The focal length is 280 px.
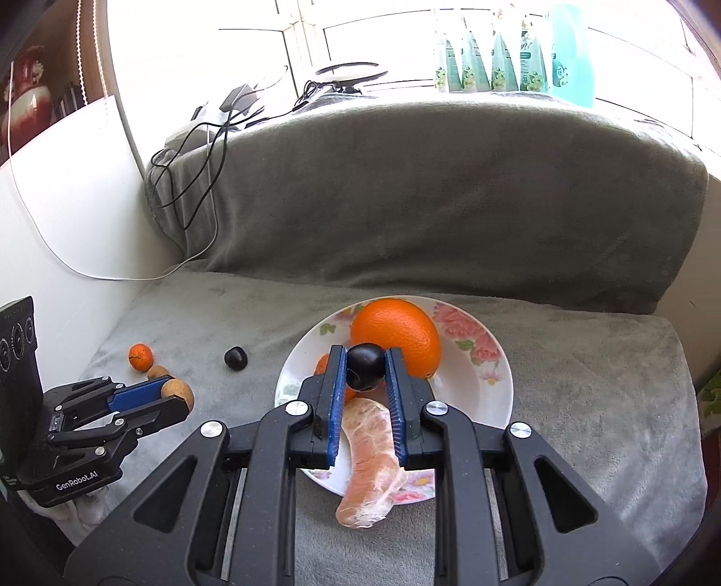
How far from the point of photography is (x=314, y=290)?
1.088ft

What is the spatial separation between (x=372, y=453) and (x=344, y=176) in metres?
0.24

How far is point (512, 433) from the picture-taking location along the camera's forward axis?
6.4 cm

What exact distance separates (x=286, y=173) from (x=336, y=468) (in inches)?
11.19

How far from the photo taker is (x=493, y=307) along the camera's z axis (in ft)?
0.85

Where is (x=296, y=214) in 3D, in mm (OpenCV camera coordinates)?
(-78, -83, 316)

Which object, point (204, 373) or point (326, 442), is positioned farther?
point (204, 373)

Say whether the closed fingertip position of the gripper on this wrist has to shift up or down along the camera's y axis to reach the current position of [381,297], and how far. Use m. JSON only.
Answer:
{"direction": "up", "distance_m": 0.023}

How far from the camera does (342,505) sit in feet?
0.39

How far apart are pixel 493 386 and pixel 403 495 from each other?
100mm

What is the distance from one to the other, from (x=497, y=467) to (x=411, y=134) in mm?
241

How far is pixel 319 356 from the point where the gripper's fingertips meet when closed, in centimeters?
11.5

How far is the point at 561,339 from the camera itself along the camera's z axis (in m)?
0.21

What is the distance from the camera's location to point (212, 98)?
0.36 metres

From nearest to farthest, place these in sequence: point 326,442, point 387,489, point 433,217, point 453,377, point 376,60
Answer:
point 326,442 < point 387,489 < point 453,377 < point 433,217 < point 376,60

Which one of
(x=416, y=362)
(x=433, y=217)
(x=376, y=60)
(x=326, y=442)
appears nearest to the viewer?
(x=326, y=442)

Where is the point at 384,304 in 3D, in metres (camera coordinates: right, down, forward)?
(0.017, 0.014, 0.207)

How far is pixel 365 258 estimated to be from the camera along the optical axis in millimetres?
326

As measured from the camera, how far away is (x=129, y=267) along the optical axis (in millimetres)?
388

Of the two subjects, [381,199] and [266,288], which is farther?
[266,288]

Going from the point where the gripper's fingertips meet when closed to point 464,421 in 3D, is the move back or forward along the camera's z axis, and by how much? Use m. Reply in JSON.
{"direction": "back", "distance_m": 0.057}

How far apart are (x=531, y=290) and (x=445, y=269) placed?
4.00 inches

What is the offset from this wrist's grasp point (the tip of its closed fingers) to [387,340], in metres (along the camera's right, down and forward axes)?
(0.016, 0.002, 0.057)

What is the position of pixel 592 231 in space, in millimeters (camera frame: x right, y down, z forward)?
(221, -51, 195)

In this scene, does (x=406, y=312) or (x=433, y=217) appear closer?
(x=406, y=312)

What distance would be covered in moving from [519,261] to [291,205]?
260mm

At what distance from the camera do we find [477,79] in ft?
1.38
